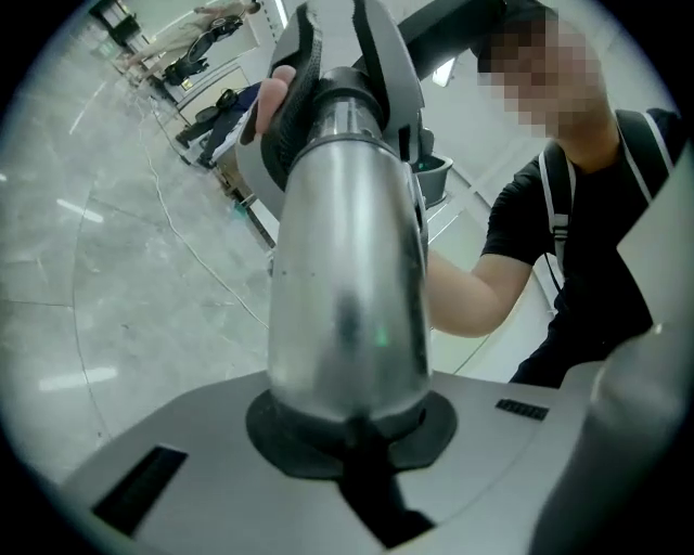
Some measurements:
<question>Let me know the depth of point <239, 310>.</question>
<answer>Around 0.658 m.</answer>
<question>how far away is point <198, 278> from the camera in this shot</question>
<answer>Around 0.545 m.</answer>
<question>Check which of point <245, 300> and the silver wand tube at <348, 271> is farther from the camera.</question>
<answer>Point <245, 300>.</answer>
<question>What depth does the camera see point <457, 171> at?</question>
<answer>Around 1.968 m.</answer>
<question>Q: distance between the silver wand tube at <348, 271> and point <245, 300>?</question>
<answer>Around 0.863 m.</answer>
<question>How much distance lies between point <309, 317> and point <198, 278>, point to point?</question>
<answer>Around 0.750 m.</answer>
